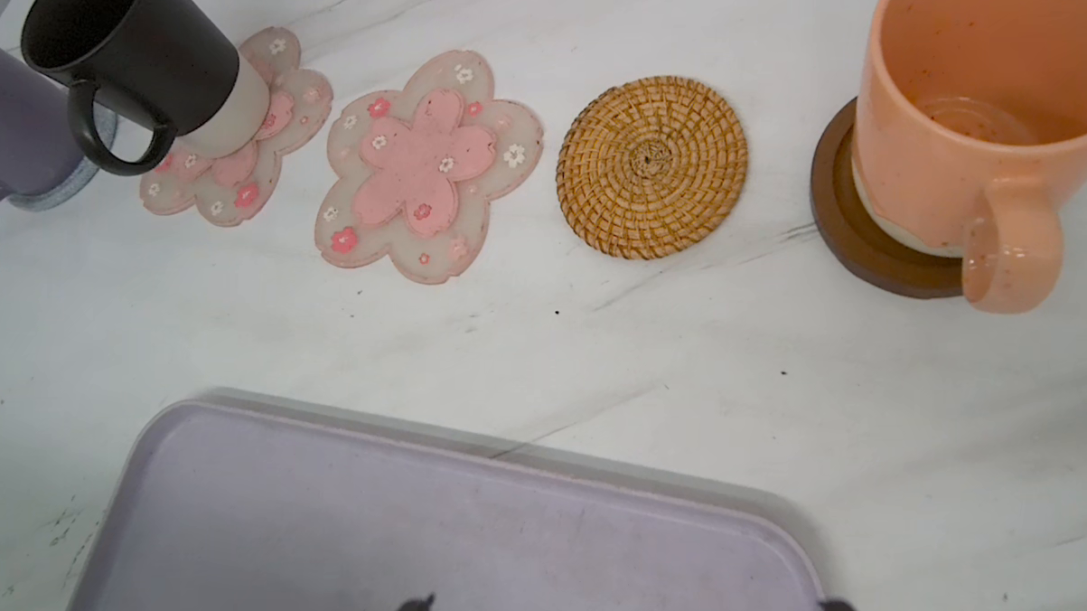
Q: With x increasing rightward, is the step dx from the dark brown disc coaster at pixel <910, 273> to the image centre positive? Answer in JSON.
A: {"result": "no"}
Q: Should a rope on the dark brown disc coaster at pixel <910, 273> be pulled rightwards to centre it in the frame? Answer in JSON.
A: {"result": "no"}
